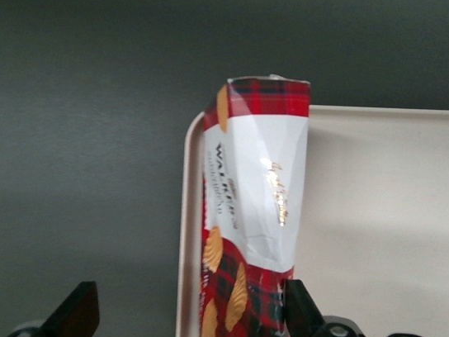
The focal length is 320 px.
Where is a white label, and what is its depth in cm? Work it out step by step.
Position in the image: (255, 162)
Endpoints: (249, 263), (256, 115)
Apparent size = √((256 − 249)² + (263 − 115)²) = 148 px
True size ≈ 6.8 cm
Depth = focal length × true size / apparent size = 320 × 6.8 / 148 = 14.7 cm
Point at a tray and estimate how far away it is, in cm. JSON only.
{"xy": [385, 259], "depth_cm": 25.4}
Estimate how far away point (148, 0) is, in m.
0.271
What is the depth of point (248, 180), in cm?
14.6
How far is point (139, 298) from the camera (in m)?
0.272
